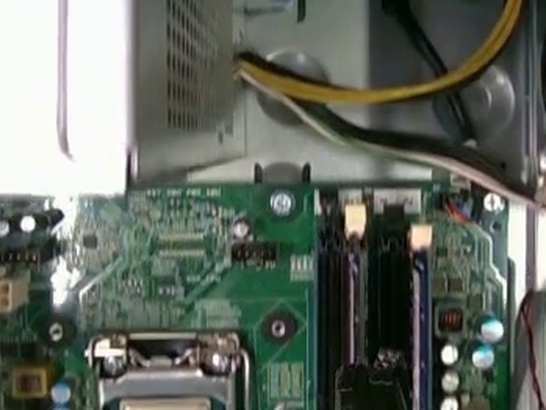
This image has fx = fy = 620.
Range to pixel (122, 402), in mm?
about 218 millimeters

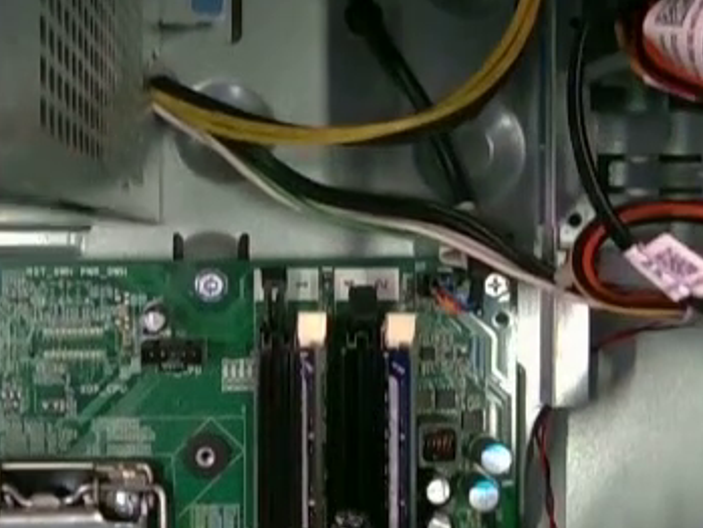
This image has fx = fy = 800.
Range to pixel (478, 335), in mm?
about 210 millimeters

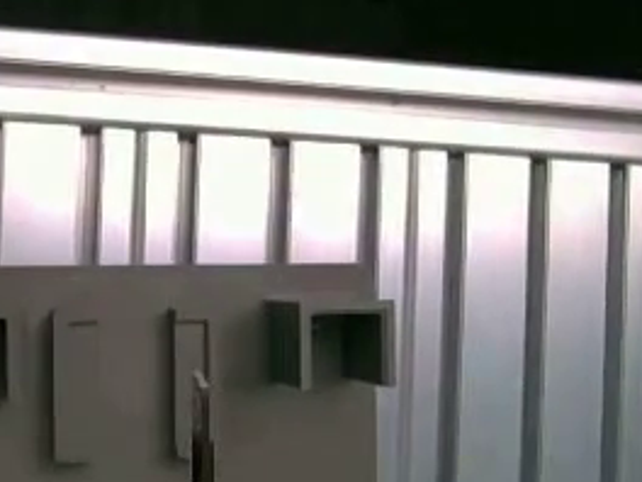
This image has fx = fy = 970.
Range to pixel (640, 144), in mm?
about 464 millimeters

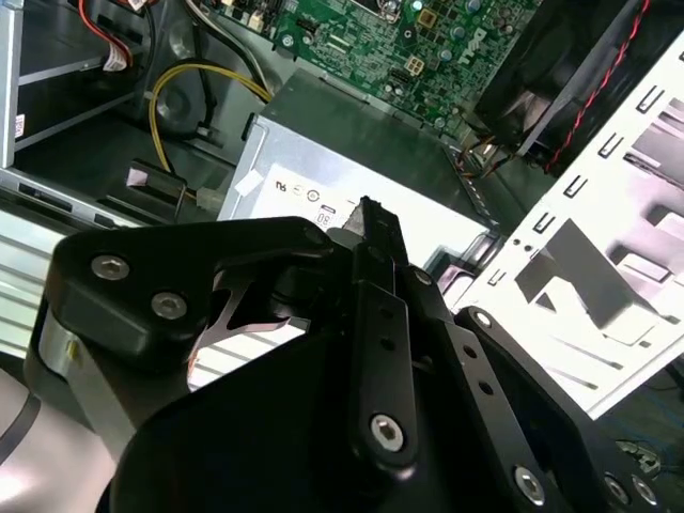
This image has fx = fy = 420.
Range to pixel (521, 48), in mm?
about 251 millimeters

